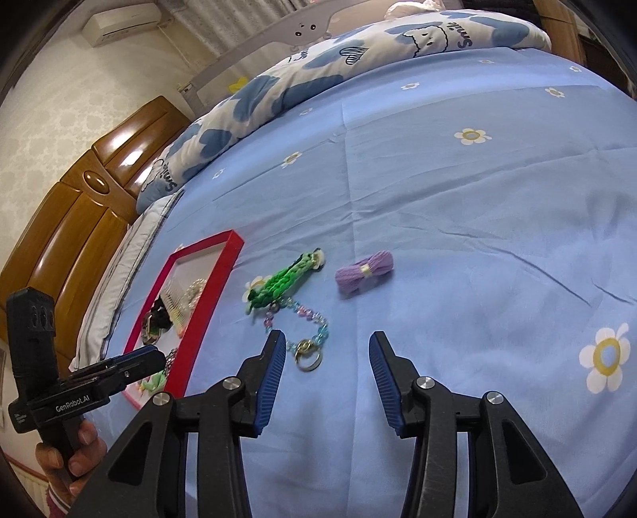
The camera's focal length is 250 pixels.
> From the camera, how far is the red-rimmed tray at x=215, y=287?
296 mm from the camera.
> For my depth test, please say which of point x=233, y=131 and point x=487, y=185 is the farther object.
Looks like point x=233, y=131.
> Could you estimate how far point x=500, y=141 is from the camera?
It's about 217 mm away.
> I want the one farther from the camera, point x=208, y=144 or point x=194, y=86.
point x=194, y=86
> What distance is point x=404, y=240 from the camera at?
Its depth is about 213 mm.
> How far back from the lens is point x=481, y=159?
Roughly 217 mm.
